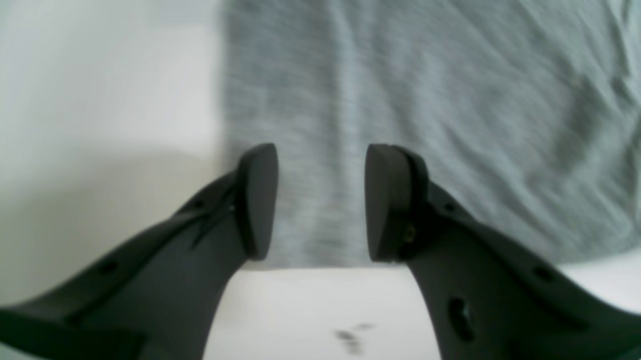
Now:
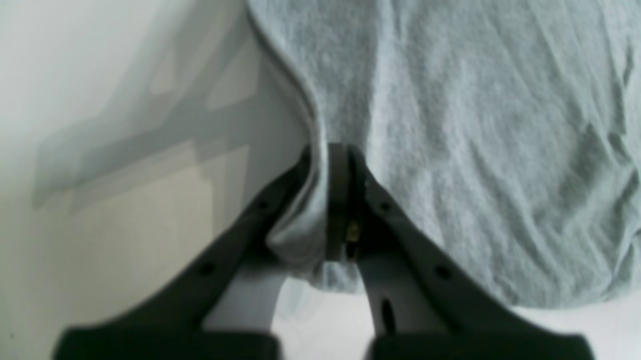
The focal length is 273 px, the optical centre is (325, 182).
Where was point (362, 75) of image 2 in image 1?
[332, 95]
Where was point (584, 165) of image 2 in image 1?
[580, 119]
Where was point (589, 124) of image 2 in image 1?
[582, 75]
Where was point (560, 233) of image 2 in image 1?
[558, 192]
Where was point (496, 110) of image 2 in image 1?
[468, 90]
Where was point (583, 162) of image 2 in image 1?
[579, 117]
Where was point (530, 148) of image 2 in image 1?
[513, 116]
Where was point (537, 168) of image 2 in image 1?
[523, 133]
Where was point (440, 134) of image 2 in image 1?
[411, 126]
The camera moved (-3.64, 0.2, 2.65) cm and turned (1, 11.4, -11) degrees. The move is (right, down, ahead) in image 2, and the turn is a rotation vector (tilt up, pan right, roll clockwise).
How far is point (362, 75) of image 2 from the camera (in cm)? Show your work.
Match in image 1: (332, 95)
Lens distortion: small
With the camera's turn undone = (332, 95) rotated by (-1, -11.4, 11) degrees = (294, 97)
Parallax in x = 294 − 362 = -68 px
Pixels from centre = 294 − 325 = -31 px
Depth = (focal length × move right − pixels from centre × move ahead) ÷ parallax = (273 × (-3.64) − (-31) × 2.65) ÷ (-68) = (-993.72 − (-82.15)) ÷ (-68) = -911.57 ÷ (-68) = 13.4 cm
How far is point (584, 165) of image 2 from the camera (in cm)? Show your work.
Match in image 1: (580, 119)
Lens distortion: small
With the camera's turn undone = (580, 119) rotated by (-1, -11.4, 11) degrees = (498, 170)
Parallax in x = 498 − 584 = -86 px
Pixels from centre = 498 − 325 = 173 px
Depth = (focal length × move right − pixels from centre × move ahead) ÷ parallax = (273 × (-3.64) − 173 × 2.65) ÷ (-86) = (-993.72 − 458.45) ÷ (-86) = -1452.17 ÷ (-86) = 16.9 cm
